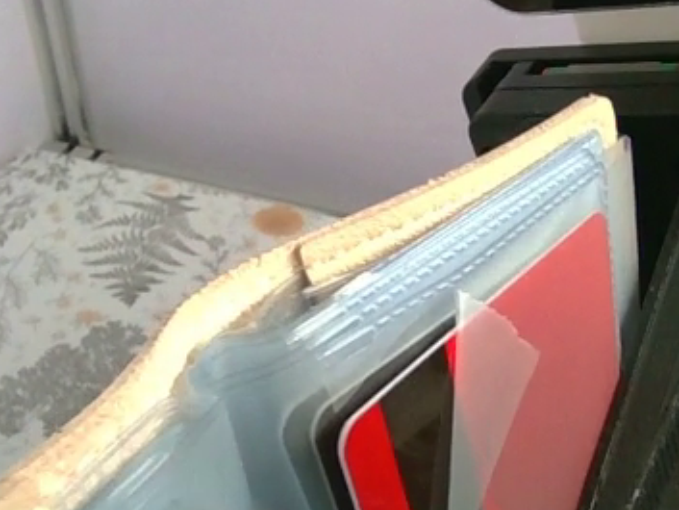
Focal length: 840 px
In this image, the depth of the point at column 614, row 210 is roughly 11.3 cm.
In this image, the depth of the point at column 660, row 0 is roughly 13.7 cm.
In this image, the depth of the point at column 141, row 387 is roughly 7.0 cm.
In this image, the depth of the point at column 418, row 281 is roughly 8.4 cm.
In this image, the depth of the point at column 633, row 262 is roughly 12.2 cm.
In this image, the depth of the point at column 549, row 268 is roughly 10.1 cm.
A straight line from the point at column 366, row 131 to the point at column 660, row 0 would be 68.7 cm long.
